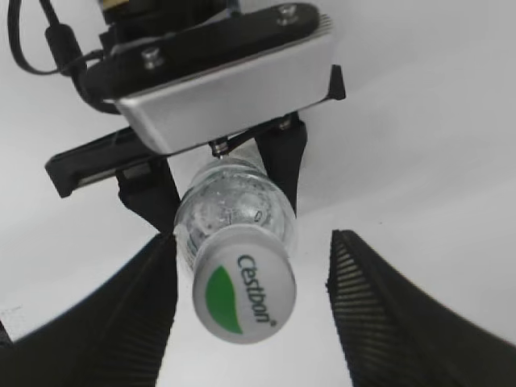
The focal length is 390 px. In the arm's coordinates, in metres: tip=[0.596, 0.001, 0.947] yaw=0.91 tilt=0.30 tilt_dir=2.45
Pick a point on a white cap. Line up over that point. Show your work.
White cap: pixel (243, 294)
Going straight down, the gripper lands at: (256, 261)
Error right in the picture ≈ -0.004 m
Error up in the picture ≈ -0.005 m
Picture right, in the arm's axes = (cos(yaw), sin(yaw)) = (cos(0.91), sin(0.91)) = (0.614, 0.790)
Picture up, in the arm's axes = (-sin(yaw), cos(yaw)) = (-0.790, 0.614)
Move = error right * picture right + error up * picture up = -0.004 * (0.614, 0.790) + (-0.005) * (-0.790, 0.614) = (0.001, -0.006) m
Goal = tip + move = (0.596, 0.001) + (0.001, -0.006) = (0.597, -0.005) m
Distance to move = sqrt(0.001^2 + (-0.006)^2) = 0.006 m
Lined up to begin with (within 0.02 m)? 0.006 < 0.02, so yes
